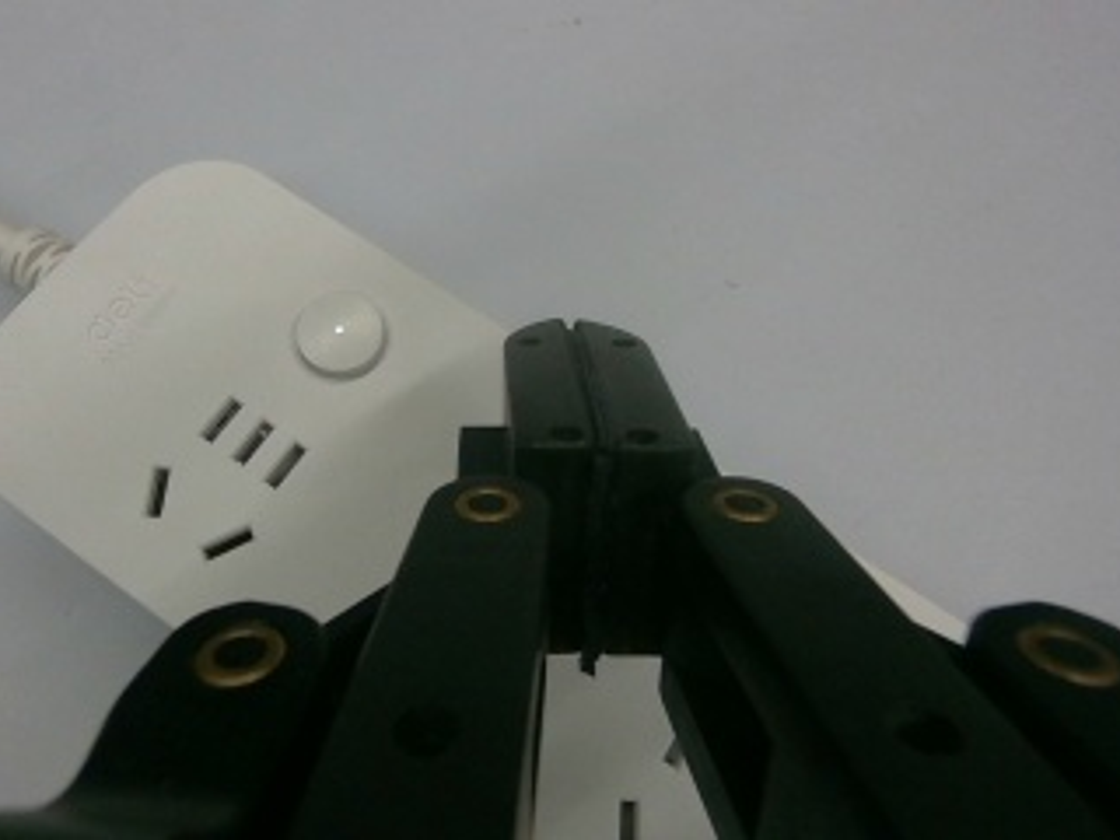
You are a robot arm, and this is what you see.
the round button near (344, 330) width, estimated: 14 mm.
